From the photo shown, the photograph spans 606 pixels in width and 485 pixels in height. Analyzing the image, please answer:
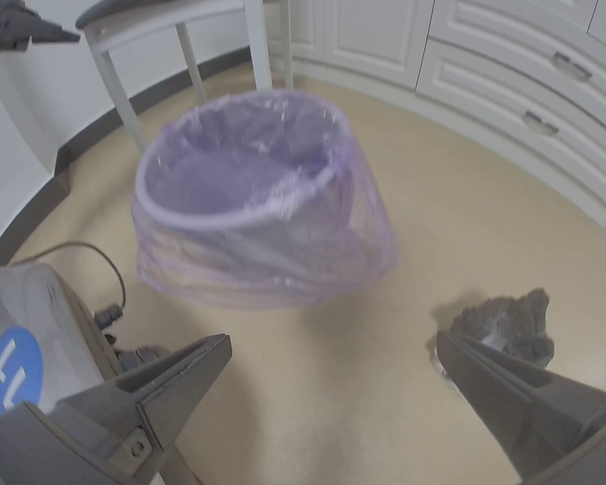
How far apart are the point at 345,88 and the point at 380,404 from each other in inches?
39.26

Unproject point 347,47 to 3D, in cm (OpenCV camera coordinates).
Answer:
(14.4, -70.2, 63.1)

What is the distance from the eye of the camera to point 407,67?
543mm

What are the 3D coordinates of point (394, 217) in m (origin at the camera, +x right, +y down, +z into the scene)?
(0.187, -0.050, 0.435)

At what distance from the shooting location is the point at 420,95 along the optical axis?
59.0 cm

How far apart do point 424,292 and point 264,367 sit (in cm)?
28.7

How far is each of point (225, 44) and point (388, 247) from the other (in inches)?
53.37

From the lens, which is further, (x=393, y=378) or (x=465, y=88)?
(x=465, y=88)

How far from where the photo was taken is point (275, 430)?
27.2 centimetres

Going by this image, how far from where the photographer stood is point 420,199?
456 millimetres

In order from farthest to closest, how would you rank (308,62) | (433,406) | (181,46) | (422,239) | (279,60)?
(279,60)
(308,62)
(181,46)
(422,239)
(433,406)

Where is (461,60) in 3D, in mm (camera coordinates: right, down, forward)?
(432, -506, 414)

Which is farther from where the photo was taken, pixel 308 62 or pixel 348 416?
pixel 308 62

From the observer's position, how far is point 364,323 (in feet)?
1.115

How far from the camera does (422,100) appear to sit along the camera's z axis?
1.967 feet

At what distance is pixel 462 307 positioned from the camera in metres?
0.327

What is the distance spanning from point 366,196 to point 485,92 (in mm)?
634

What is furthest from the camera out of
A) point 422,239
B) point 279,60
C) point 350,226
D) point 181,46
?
point 279,60

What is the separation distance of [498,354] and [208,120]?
1.161 ft

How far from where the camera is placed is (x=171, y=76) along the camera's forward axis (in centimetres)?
85.0

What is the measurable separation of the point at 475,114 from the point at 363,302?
653 millimetres

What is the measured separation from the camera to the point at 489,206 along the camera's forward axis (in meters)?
0.427
